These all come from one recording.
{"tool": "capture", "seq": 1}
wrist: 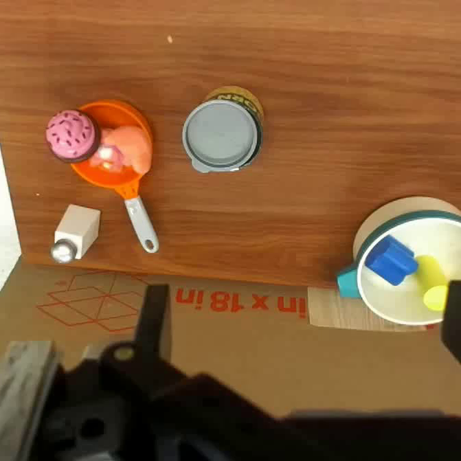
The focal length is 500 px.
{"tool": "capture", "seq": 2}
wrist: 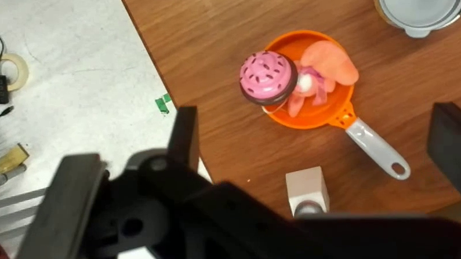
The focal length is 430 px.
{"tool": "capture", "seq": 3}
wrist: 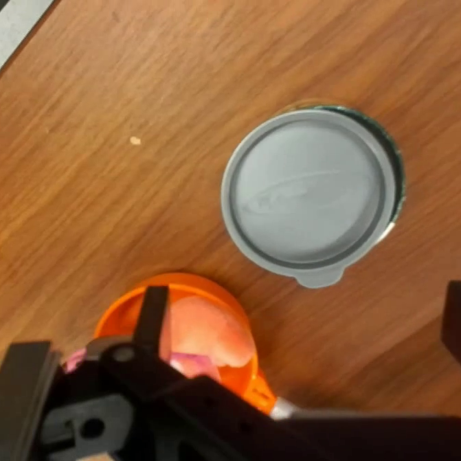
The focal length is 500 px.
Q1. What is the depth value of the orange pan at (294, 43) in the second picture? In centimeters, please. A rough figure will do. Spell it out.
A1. Thirty-nine centimetres

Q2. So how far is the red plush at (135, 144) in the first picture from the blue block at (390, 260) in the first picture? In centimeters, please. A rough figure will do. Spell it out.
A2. Twenty-seven centimetres

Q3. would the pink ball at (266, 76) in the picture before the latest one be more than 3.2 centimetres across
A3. Yes

